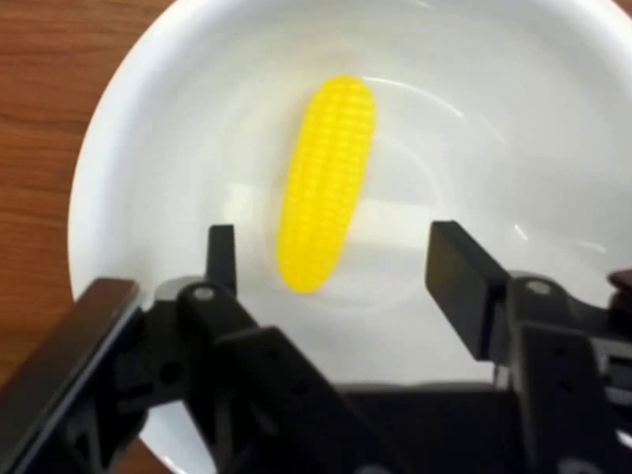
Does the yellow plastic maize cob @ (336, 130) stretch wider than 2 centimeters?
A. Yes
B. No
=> A.
